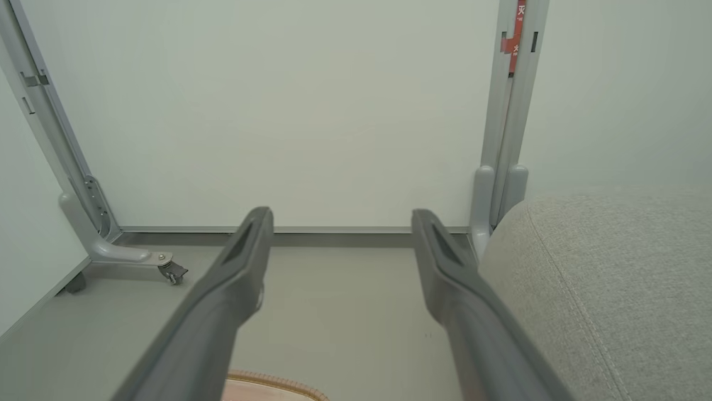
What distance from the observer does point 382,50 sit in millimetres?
658

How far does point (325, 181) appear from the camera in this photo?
805 millimetres

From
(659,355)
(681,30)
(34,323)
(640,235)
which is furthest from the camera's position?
(34,323)

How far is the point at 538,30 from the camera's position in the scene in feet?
2.055

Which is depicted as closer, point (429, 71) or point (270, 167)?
point (429, 71)

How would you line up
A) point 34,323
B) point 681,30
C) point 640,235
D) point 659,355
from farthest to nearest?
point 34,323
point 681,30
point 640,235
point 659,355

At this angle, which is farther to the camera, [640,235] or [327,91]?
[327,91]

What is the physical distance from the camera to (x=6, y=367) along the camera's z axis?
2.101ft

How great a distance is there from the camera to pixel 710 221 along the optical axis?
349mm

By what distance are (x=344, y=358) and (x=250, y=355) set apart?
17.8cm

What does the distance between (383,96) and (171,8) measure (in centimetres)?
44.7

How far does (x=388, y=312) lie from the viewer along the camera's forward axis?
729 millimetres

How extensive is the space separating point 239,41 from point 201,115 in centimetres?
18.7

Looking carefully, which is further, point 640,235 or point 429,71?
point 429,71

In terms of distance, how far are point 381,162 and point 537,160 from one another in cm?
32.0

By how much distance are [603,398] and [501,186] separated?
22.13 inches

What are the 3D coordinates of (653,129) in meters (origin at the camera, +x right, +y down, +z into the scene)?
(0.576, -0.138, 0.695)

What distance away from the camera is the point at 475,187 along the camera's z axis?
77.7 centimetres

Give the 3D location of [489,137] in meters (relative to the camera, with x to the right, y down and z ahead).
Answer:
(0.273, -0.129, 0.731)

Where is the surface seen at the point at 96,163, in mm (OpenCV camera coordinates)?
(-652, -92, 818)

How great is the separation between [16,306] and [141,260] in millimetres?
244

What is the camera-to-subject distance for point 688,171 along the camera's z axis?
0.732 m

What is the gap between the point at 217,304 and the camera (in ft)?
0.244
